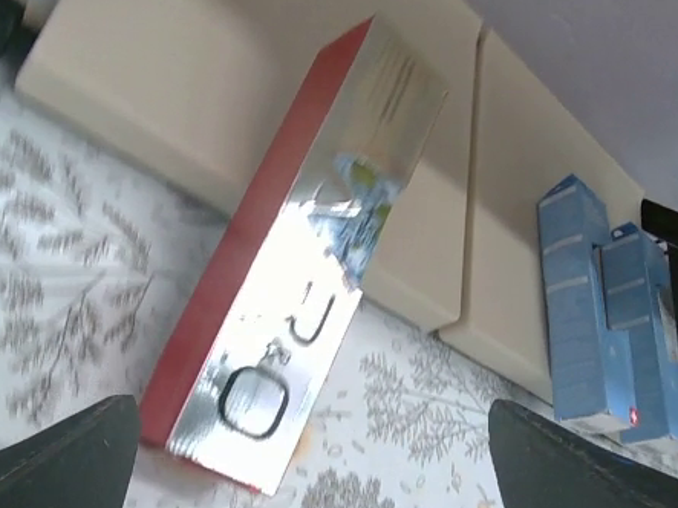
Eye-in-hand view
For a robot that picked up the blue carton at pixel (589, 351), which way would it carry it to reach the cream board at pixel (178, 66), left or right in the frame? Answer in JSON.
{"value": "left"}
In terms of distance from the camera, is the cream board at pixel (178, 66) closer or farther than the blue carton at pixel (589, 351)? Answer in JSON.
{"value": "closer"}
